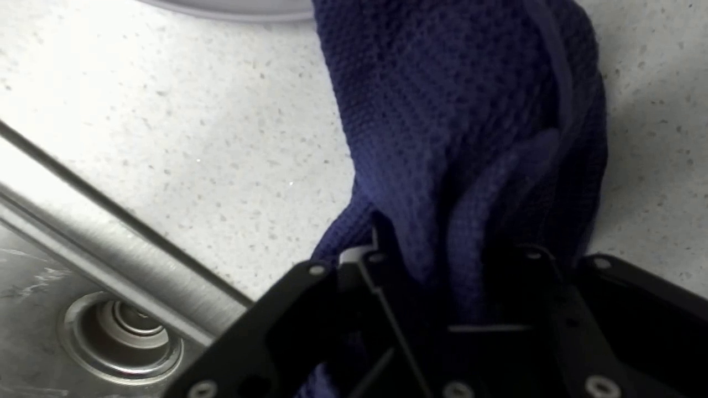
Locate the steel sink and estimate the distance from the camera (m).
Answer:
[83,221], 0.195 m

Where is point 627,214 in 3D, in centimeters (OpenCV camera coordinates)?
(13.4, 1.0, 20.0)

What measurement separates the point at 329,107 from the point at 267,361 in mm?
118

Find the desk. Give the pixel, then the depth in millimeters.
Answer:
(221,166), 187 millimeters

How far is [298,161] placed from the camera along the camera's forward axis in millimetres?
186

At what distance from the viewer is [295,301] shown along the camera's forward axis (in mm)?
103

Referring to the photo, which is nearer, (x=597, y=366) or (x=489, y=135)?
(x=597, y=366)

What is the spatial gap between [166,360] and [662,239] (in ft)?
1.45

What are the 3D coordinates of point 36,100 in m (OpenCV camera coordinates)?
(-0.138, -0.040, 0.173)

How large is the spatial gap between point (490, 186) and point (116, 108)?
0.519ft

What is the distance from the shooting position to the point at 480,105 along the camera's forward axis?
12.1 cm

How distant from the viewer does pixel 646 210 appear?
19.9 centimetres

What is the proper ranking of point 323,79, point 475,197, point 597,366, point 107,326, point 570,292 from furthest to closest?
point 107,326
point 323,79
point 475,197
point 570,292
point 597,366

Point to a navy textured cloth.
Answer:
(442, 110)

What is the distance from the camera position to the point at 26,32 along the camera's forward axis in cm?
16.2

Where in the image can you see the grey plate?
(249,8)

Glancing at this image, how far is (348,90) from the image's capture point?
15.1 centimetres

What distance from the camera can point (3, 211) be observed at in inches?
7.64

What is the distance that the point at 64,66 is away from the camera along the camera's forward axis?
168 millimetres

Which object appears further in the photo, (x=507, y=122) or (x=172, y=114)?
(x=172, y=114)

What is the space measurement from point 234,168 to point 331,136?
48 mm
